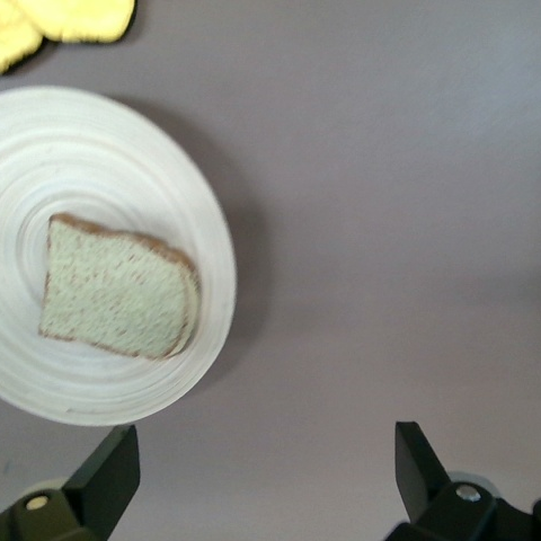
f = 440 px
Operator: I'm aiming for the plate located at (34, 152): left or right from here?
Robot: left
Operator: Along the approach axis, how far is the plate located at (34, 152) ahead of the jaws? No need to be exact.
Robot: 22 centimetres
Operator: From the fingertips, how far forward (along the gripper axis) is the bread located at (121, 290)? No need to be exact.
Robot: 23 centimetres
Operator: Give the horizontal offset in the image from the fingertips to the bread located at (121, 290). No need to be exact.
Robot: left by 14 centimetres
